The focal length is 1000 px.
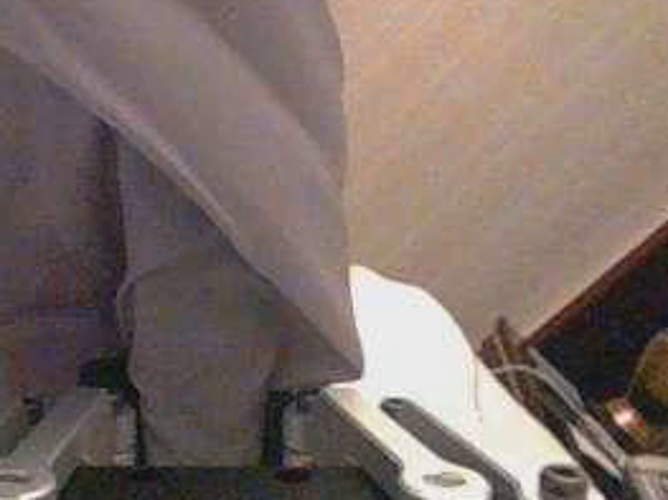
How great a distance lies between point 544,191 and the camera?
12.256 ft

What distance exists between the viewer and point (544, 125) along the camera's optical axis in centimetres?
366.3

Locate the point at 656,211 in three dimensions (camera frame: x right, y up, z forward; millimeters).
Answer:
(1112, 145, 3757)

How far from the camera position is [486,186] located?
12.240 feet

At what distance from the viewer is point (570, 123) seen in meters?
3.659

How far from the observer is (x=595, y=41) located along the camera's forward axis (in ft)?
11.721

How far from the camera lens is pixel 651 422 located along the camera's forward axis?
8.133 ft

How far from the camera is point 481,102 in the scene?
11.930ft

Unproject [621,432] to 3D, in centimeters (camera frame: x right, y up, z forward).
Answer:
(63.8, -41.1, 247.4)

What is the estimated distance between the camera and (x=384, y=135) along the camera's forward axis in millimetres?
3674

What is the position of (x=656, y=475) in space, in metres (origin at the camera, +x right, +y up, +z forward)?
(0.631, -0.447, 2.192)

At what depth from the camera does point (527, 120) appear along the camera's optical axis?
11.998 ft
